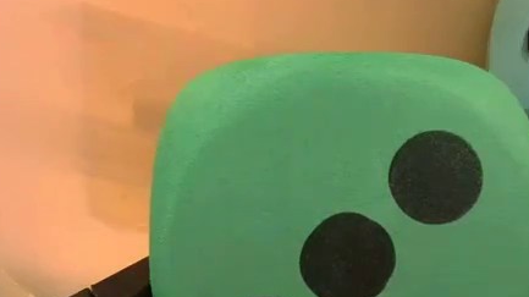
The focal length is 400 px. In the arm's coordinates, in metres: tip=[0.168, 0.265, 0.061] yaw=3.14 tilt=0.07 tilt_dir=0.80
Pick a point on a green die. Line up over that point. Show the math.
Green die: pixel (350, 238)
Going straight down, the gripper lands at: (350, 257)
Gap right in the image ~ -0.002 m
Gap up in the image ~ 0.026 m
Image right, in the arm's axes = (cos(yaw), sin(yaw)) = (cos(3.14), sin(3.14)) = (-1.000, 0.002)
Image up, in the arm's axes = (-sin(yaw), cos(yaw)) = (-0.002, -1.000)
Move = gap right * image right + gap up * image up = -0.002 * (-1.000, 0.002) + 0.026 * (-0.002, -1.000) = (0.002, -0.026) m
Target = tip + move = (0.168, 0.265) + (0.002, -0.026) = (0.170, 0.239) m
Length of the move = sqrt(0.002**2 + (-0.026)**2) = 0.026 m
Lined up to begin with (within 0.02 m)? 0.026 >= 0.02, so no
